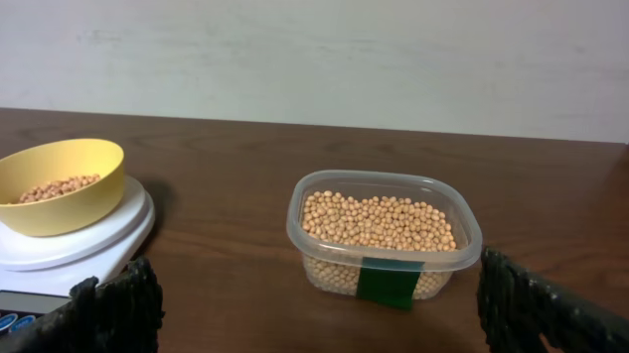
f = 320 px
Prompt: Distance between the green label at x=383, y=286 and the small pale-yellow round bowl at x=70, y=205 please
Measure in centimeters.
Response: 27.0 cm

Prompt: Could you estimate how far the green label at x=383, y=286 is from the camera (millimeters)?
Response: 264 mm

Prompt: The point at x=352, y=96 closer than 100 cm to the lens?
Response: Yes

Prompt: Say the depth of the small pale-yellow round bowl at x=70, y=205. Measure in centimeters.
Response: 26.7 cm

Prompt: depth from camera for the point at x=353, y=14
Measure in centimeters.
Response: 51.8 cm

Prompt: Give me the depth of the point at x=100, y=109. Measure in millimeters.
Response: 620 mm

